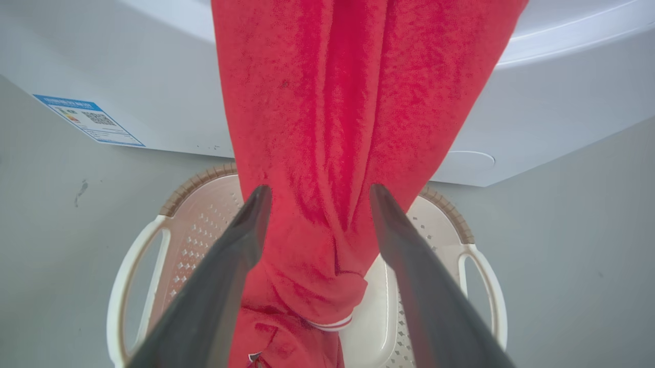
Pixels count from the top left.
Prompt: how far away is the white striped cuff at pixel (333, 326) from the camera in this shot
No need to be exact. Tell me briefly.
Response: The range from the camera to the white striped cuff at pixel (333, 326) is 0.23 metres.

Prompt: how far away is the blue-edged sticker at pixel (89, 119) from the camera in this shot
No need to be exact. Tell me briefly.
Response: The range from the camera to the blue-edged sticker at pixel (89, 119) is 0.29 metres.

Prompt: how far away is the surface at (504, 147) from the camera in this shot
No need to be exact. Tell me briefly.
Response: The range from the camera to the surface at (504, 147) is 0.28 metres.

